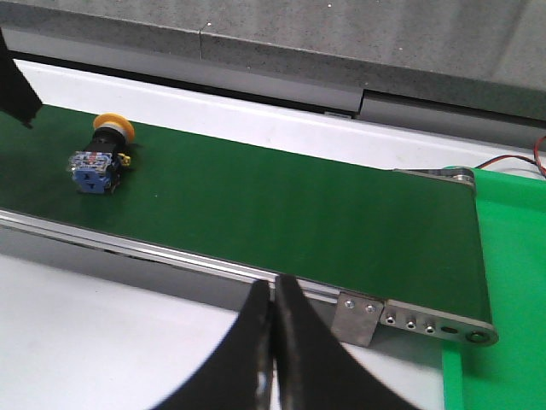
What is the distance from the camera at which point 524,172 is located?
0.528m

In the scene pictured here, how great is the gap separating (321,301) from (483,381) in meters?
0.146

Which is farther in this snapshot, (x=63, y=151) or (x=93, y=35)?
(x=93, y=35)

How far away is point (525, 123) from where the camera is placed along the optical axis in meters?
0.543

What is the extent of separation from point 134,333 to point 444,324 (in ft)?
0.803

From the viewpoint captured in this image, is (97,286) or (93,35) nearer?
(97,286)

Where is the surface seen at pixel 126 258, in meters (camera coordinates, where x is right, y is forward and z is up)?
(-0.128, 0.376, -0.056)

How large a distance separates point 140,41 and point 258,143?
8.48 inches

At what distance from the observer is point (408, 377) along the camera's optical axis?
0.340 m

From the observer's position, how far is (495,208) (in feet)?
1.572

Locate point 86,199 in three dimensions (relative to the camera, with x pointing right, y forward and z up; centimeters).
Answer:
(-15.8, 36.3, -0.4)

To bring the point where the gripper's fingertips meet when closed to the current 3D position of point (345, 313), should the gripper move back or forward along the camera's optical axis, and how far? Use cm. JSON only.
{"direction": "forward", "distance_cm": 21.0}

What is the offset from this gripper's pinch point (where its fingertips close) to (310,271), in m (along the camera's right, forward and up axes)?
(0.028, 0.208, -0.027)

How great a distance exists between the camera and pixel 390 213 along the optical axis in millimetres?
372

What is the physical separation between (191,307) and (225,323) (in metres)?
0.035

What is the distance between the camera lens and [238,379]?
0.068 metres

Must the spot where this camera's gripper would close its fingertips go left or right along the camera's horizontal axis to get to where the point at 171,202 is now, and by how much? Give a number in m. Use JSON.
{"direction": "left", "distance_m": 0.089}

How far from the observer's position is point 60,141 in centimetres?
41.5

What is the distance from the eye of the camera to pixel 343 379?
2.65 inches

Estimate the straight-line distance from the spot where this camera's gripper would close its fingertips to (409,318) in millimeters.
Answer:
222

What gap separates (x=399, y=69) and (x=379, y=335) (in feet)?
1.041

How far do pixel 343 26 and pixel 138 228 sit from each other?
1.349 feet

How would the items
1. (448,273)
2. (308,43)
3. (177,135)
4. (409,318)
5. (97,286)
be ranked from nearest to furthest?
(409,318)
(448,273)
(97,286)
(177,135)
(308,43)

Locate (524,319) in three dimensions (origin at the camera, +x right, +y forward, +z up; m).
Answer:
(0.227, 0.380, -0.111)

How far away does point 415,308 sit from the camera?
0.998ft

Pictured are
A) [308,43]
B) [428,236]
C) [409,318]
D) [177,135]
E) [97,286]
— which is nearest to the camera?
[409,318]

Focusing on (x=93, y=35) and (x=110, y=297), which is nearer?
(x=110, y=297)
